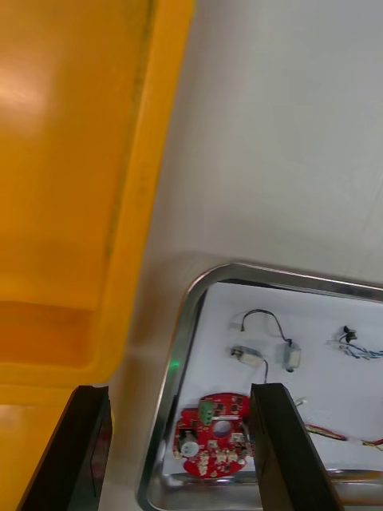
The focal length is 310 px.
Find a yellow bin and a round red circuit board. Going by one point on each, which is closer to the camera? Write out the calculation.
Yellow bin: pixel (84, 114), depth ~ 20.9 cm
Round red circuit board: pixel (219, 442), depth ~ 30.1 cm
Compare the depths: 20.9 < 30.1
Closer: yellow bin
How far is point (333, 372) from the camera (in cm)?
31.3
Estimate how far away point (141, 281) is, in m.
0.253
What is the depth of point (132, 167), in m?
0.163
